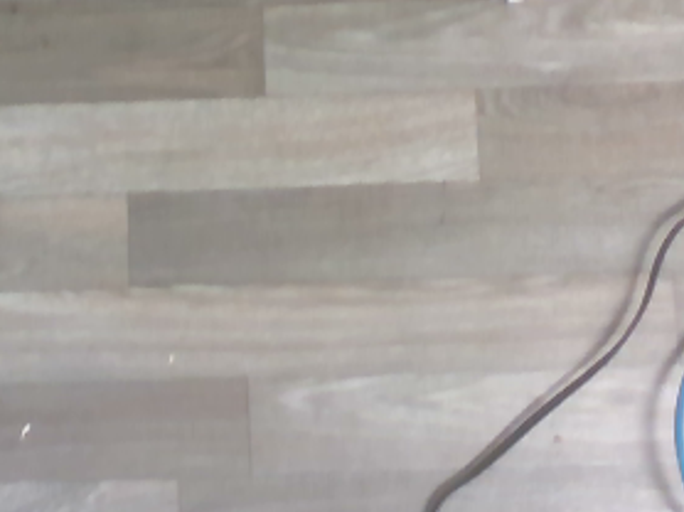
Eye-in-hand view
The picture puts the spot at (131, 326) at a depth of 1026 mm.
Measured from the camera, the spot at (247, 331) is 1033 mm away.
The spot at (97, 385) sits 1022 mm from the camera.
Along the camera's viewing axis, the spot at (525, 57) is 1065 mm out.
The estimated depth of the spot at (111, 28) from the camera is 1041 mm.
In this image, the depth of the spot at (515, 407) is roughly 1046 mm.
The spot at (247, 331) lies at a distance from the spot at (525, 57) of about 275 mm.
Looking through the camera, the spot at (663, 409) is about 1055 mm away.
